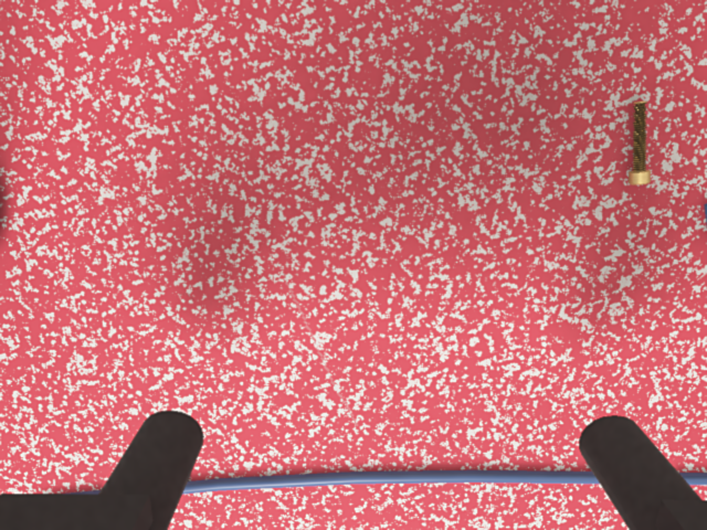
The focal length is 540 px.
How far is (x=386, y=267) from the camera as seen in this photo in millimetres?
136

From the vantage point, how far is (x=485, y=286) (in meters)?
0.138

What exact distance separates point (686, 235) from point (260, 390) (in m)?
0.117

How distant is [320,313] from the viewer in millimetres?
140

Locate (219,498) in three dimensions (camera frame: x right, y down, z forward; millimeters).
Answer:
(-39, 68, 155)

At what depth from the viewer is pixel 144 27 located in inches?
4.76

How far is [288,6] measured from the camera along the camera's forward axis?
0.120 m

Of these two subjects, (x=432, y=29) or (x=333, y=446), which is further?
(x=333, y=446)

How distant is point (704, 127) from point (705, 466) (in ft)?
0.311

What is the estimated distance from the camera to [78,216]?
0.436 feet

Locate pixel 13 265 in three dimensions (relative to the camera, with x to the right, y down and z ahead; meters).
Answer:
(-0.086, 0.000, 0.136)

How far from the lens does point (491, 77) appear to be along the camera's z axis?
124 millimetres

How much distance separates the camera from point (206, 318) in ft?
0.459

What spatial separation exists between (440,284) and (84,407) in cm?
10.3

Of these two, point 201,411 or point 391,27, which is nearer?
point 391,27

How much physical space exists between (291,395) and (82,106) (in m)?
0.089
